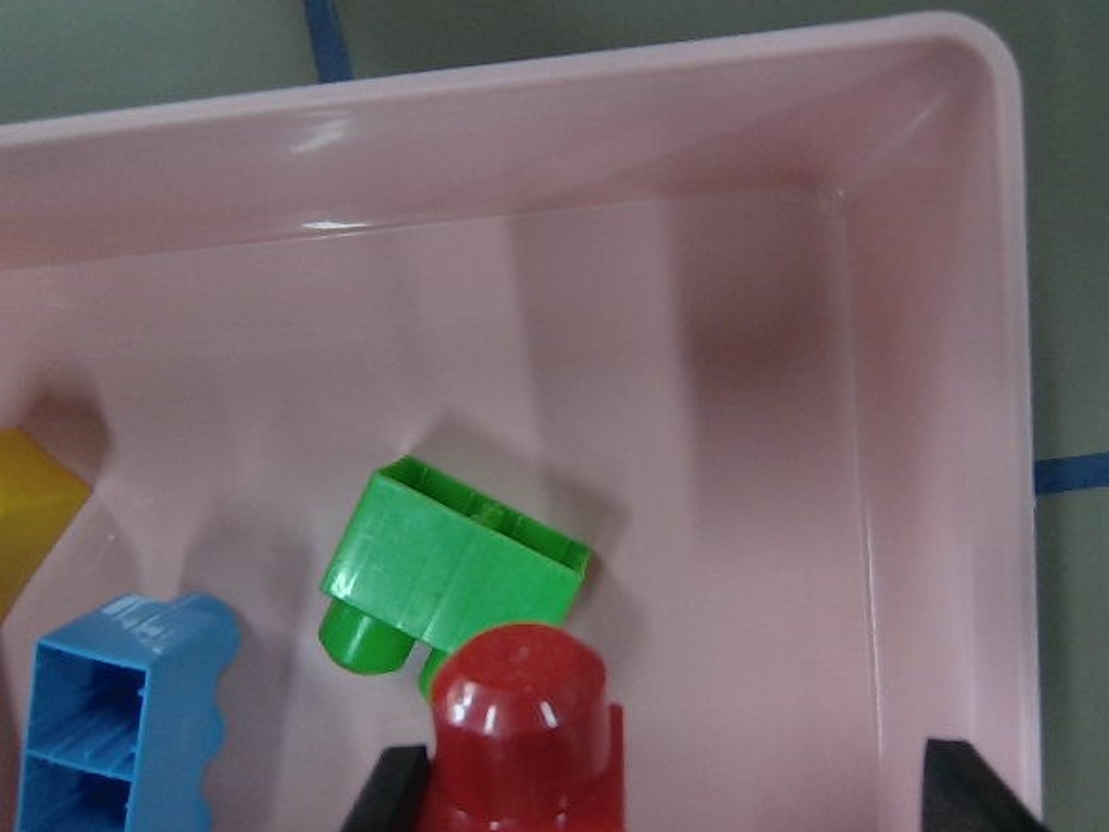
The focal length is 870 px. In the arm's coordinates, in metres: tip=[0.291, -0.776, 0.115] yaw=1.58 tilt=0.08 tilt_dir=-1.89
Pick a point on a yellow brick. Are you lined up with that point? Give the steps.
Yellow brick: pixel (44, 495)
Going straight down, the gripper lands at: (676, 619)
Gap right in the picture ~ -0.188 m
Gap up in the picture ~ 0.043 m
Picture right, in the arm's axes = (cos(yaw), sin(yaw)) = (cos(1.58), sin(1.58)) = (-0.009, 1.000)
Picture up, in the arm's axes = (-sin(yaw), cos(yaw)) = (-1.000, -0.009)
Move = gap right * picture right + gap up * picture up = -0.188 * (-0.009, 1.000) + 0.043 * (-1.000, -0.009) = (-0.041, -0.188) m
New position = tip + move = (0.291, -0.776) + (-0.041, -0.188) = (0.250, -0.964) m
Distance to move = sqrt((-0.041)**2 + (-0.188)**2) = 0.192 m
Lined up (within 0.02 m)? 0.192 >= 0.02, so no
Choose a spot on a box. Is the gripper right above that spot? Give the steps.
Box: pixel (689, 297)
Going straight down, the gripper lands at: (676, 619)
Gap right in the picture ~ 0.005 m
Gap up in the picture ~ 0.097 m
Picture right, in the arm's axes = (cos(yaw), sin(yaw)) = (cos(1.58), sin(1.58)) = (-0.009, 1.000)
Picture up, in the arm's axes = (-sin(yaw), cos(yaw)) = (-1.000, -0.009)
Move = gap right * picture right + gap up * picture up = 0.005 * (-0.009, 1.000) + 0.097 * (-1.000, -0.009) = (-0.097, 0.004) m
New position = tip + move = (0.291, -0.776) + (-0.097, 0.004) = (0.194, -0.772) m
Distance to move = sqrt((-0.097)**2 + 0.004**2) = 0.097 m
Lined up (within 0.02 m)? 0.097 >= 0.02, so no
